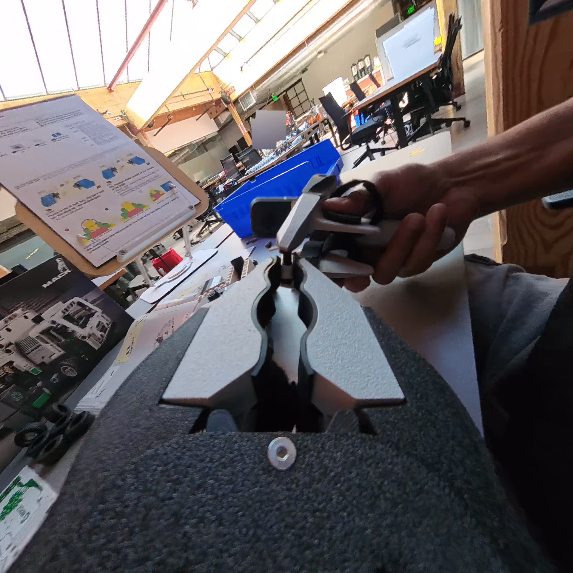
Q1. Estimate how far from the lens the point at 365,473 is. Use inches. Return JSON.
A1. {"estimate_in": 1.8}

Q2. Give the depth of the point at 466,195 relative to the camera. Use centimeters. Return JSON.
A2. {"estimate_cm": 20.8}

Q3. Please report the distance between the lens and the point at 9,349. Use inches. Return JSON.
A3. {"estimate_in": 14.2}

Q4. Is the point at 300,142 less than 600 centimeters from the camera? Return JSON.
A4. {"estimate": true}

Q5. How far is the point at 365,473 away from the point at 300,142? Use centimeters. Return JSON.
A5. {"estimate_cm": 432.3}

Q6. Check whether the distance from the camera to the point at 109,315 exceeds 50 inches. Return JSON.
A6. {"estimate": false}

